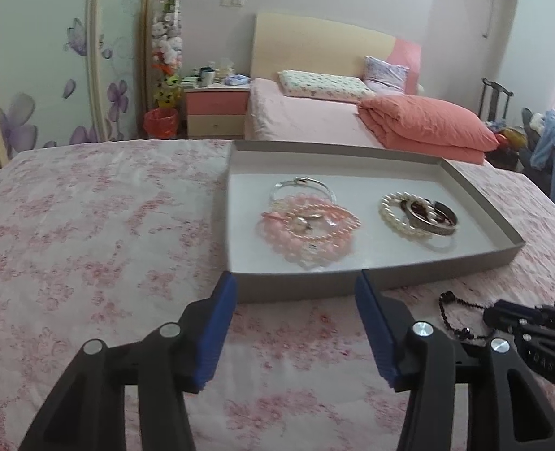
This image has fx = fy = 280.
<question>Depth to the orange folded quilt located at (x=428, y=126), please.</question>
<answer>108 cm</answer>
<question>Which one's further back, the spot at pixel (x=483, y=170) or the spot at pixel (x=364, y=15)?</question>
<answer>The spot at pixel (x=364, y=15)</answer>
<question>Tell me the distance between the camera and the pink nightstand located at (x=217, y=108).</question>
<answer>178 cm</answer>
<question>Which of these two is further from the camera: the chair located at (x=496, y=91), the spot at pixel (x=353, y=185)?</question>
<answer>The chair located at (x=496, y=91)</answer>
